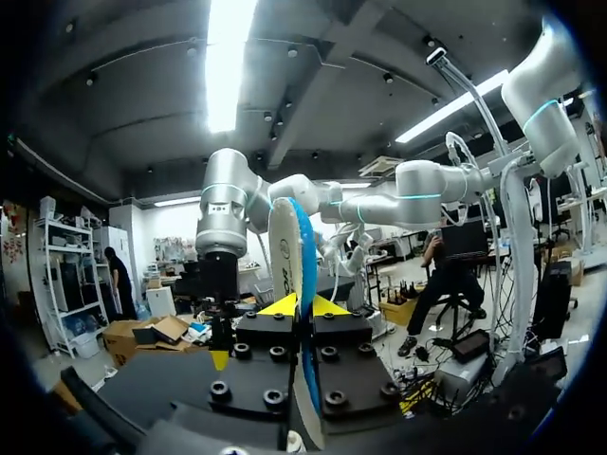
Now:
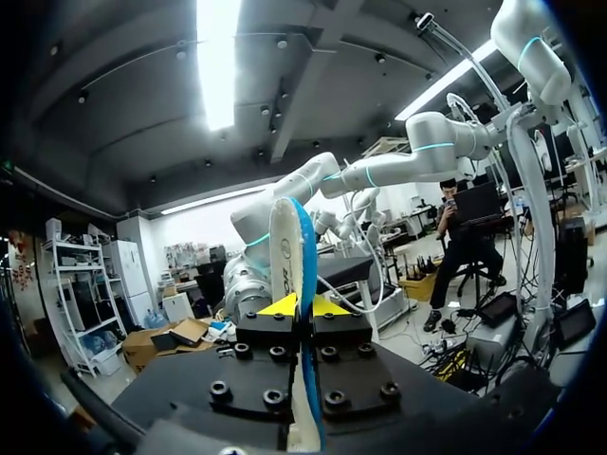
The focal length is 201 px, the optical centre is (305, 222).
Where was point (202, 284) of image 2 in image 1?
[187, 281]
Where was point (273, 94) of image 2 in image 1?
[278, 101]
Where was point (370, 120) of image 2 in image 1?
[371, 138]
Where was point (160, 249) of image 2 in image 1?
[150, 240]
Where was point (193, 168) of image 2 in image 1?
[191, 164]
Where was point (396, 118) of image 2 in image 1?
[397, 139]
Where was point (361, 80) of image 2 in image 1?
[368, 97]
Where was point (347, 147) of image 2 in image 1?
[346, 161]
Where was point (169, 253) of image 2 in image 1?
[157, 245]
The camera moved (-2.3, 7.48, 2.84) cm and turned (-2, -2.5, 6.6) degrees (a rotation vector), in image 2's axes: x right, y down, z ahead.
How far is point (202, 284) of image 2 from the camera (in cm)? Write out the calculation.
In image 1: (187, 281)
Lens distortion: too large to triangulate
Depth by eye ~ 295.9 cm
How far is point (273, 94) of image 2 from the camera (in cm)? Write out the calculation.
In image 1: (278, 101)
Lens distortion: too large to triangulate
Depth by eye ~ 273.7 cm
